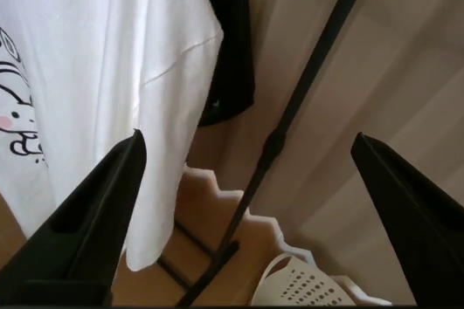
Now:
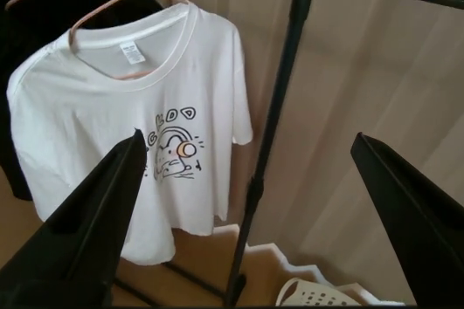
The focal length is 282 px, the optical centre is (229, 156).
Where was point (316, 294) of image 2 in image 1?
[305, 275]
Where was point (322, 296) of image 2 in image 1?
[311, 278]
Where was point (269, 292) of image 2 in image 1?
[259, 263]
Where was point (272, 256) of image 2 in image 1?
[270, 230]
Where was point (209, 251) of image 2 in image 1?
[209, 211]
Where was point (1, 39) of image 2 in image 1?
out of view
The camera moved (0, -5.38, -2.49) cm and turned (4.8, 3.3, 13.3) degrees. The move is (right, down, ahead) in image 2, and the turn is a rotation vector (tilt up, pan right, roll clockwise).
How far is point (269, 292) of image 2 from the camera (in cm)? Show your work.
Match in image 1: (259, 263)
Lens distortion: small
With the camera's turn undone = (259, 263) rotated by (-4.8, -3.3, -13.3) degrees = (271, 282)
Shift in y = 282 − 292 = -10 px
Pixels from centre = 282 − 156 = 126 px
Depth = (focal length × move down − pixels from centre × move ahead) ÷ shift = (282 × (-5.38) − 126 × (-2.49)) ÷ (-10) = (-1517.16 − (-313.74)) ÷ (-10) = -1203.42 ÷ (-10) = 120.3 cm
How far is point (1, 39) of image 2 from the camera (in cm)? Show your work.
Match in image 1: out of view, so can't triangulate
Estimated depth ≈ 48.9 cm
